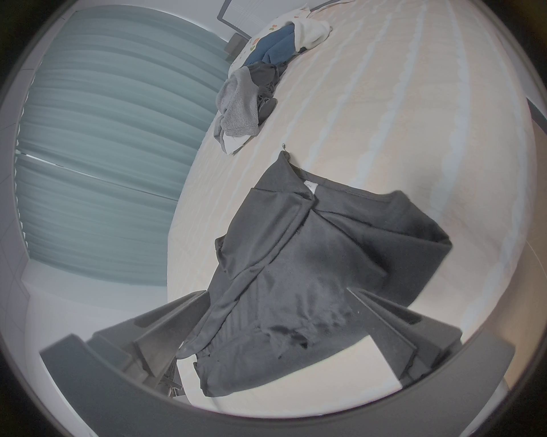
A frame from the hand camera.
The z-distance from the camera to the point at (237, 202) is 308 millimetres.
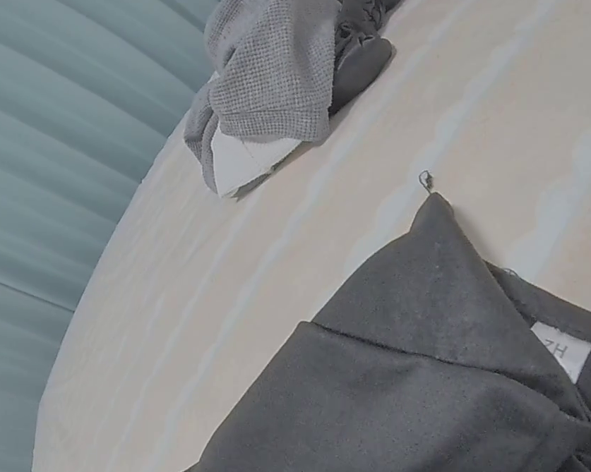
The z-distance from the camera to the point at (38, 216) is 1337 millimetres.
